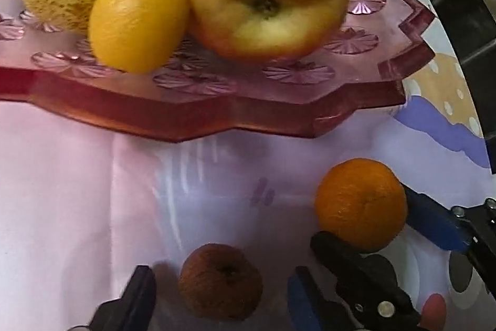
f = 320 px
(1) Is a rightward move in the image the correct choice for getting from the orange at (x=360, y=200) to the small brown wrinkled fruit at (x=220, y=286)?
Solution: no
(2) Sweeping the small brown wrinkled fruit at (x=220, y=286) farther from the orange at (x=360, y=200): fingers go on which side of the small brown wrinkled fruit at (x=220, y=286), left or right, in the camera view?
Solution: right
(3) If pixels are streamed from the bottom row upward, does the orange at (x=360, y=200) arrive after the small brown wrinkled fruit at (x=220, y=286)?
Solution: yes
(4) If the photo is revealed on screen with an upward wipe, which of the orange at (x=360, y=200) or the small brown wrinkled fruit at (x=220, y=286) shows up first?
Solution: the small brown wrinkled fruit
